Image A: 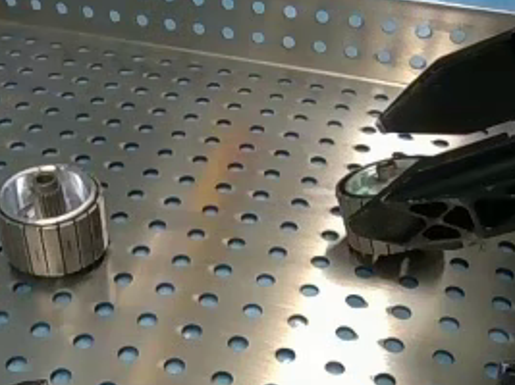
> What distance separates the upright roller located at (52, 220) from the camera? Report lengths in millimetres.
Roughly 231 millimetres.
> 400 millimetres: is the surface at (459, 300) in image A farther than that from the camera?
Nope
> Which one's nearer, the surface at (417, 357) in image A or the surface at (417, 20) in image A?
the surface at (417, 357) in image A
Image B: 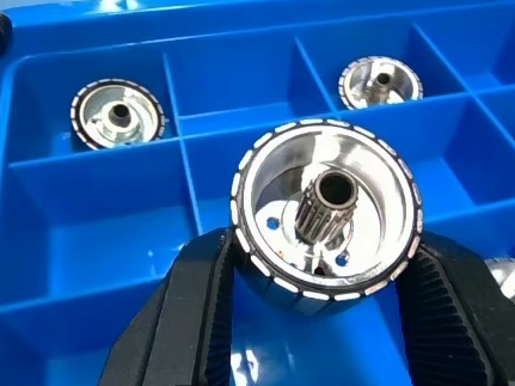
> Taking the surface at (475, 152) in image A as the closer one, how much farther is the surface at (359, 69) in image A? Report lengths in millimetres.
123 millimetres behind.
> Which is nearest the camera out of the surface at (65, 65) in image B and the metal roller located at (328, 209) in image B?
The metal roller located at (328, 209) in image B is nearer the lens.
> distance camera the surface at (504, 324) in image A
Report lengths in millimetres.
229 millimetres or so.
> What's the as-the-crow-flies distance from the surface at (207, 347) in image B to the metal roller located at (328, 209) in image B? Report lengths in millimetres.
Roughly 34 millimetres in a straight line.
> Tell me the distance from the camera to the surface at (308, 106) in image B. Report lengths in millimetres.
It's 186 millimetres away.
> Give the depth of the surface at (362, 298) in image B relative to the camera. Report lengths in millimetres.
Roughly 82 millimetres from the viewpoint.
